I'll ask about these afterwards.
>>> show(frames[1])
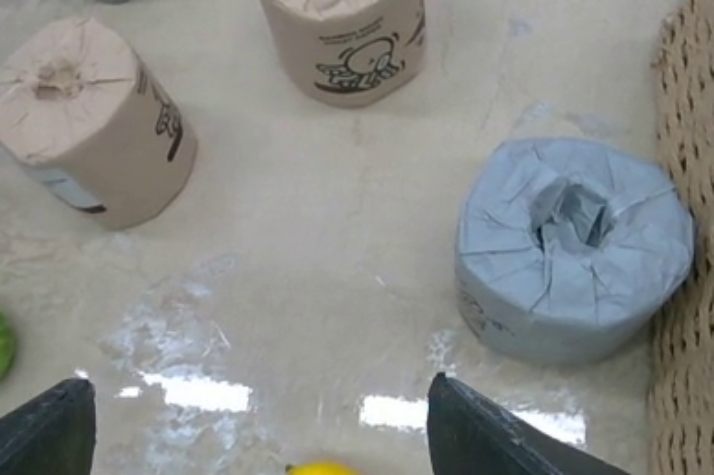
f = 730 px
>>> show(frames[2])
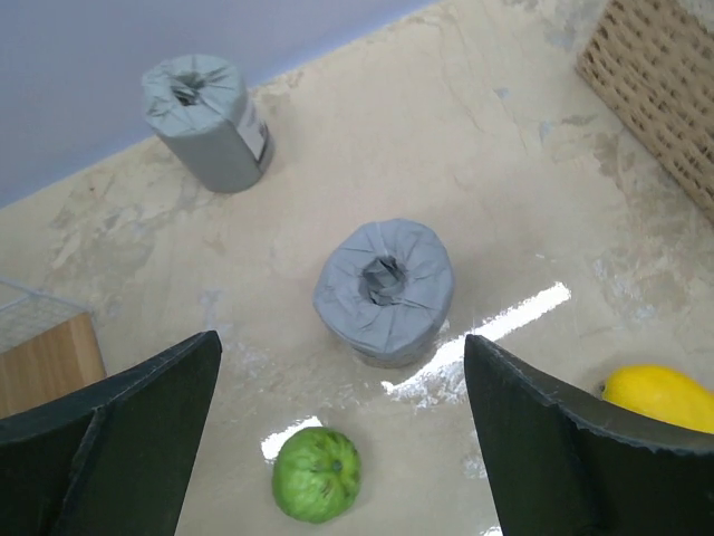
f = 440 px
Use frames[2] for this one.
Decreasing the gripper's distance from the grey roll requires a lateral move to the left.
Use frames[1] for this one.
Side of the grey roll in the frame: right.
